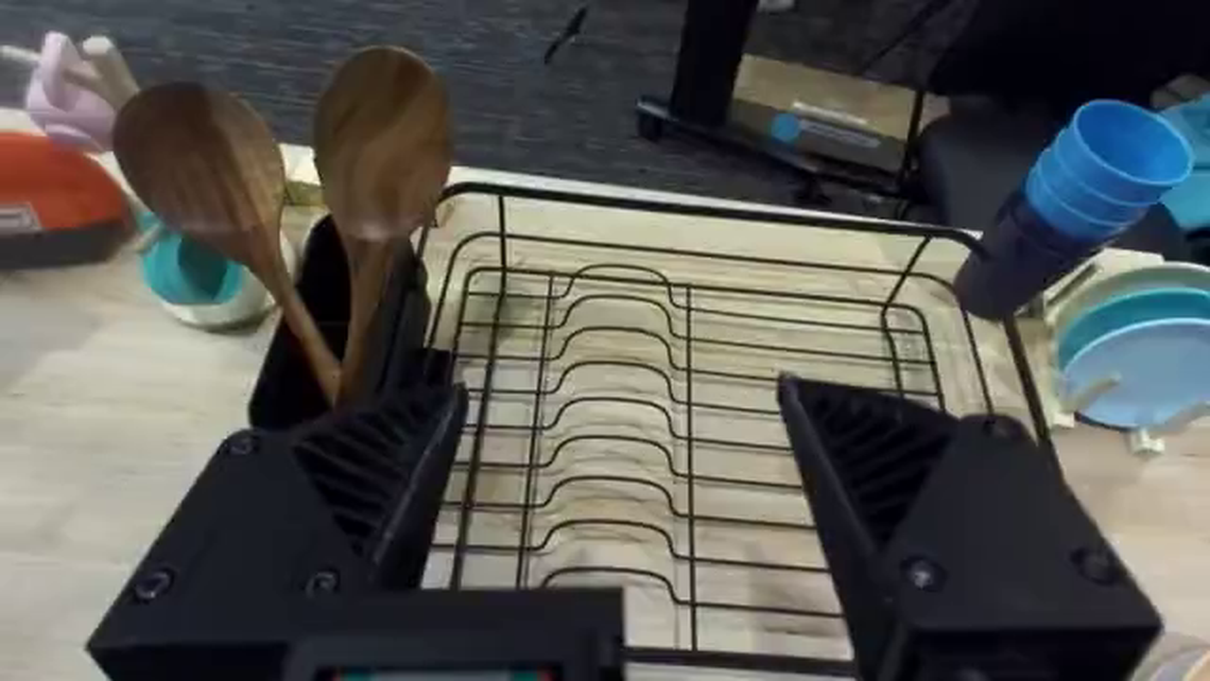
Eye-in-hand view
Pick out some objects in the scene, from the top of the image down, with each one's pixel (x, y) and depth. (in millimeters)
- black chair: [1018, 70], 1267 mm
- pink plastic object: [69, 114], 390 mm
- cardboard box: [853, 120], 1838 mm
- wooden spoon: [382, 122], 354 mm
- blue plastic cup: [1122, 152], 484 mm
- wooden spoon: [199, 157], 341 mm
- blue plastic cup: [1054, 174], 471 mm
- blue plastic cup: [1052, 207], 478 mm
- orange and black object: [59, 207], 506 mm
- blue plate: [1123, 311], 478 mm
- black wire dish rack: [619, 360], 535 mm
- blue plate: [1161, 367], 487 mm
- black utensil holder: [286, 392], 384 mm

